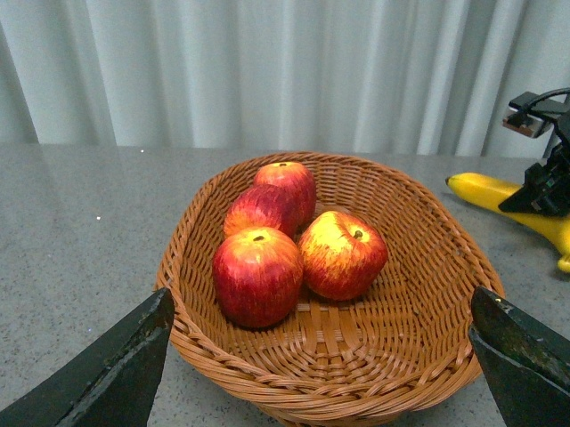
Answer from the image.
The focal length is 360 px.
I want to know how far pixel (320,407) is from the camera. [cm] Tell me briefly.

From the viewpoint of this photo, pixel (320,407) is 15.1 cm away.

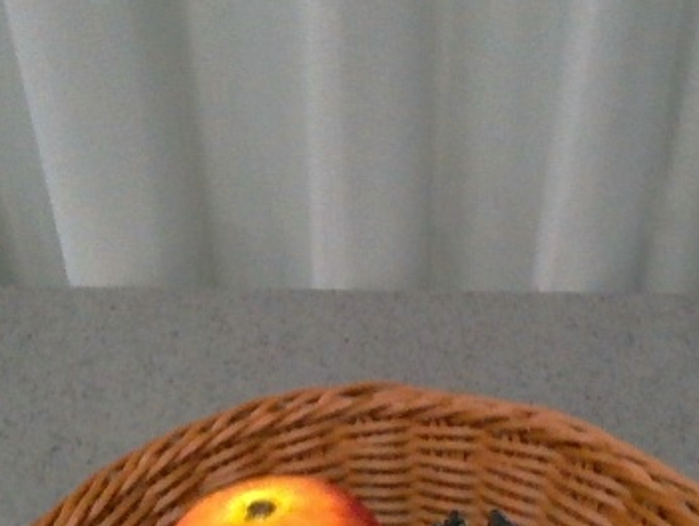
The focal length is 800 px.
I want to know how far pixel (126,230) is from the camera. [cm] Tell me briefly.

From the viewpoint of this photo, pixel (126,230) is 50.4 cm away.

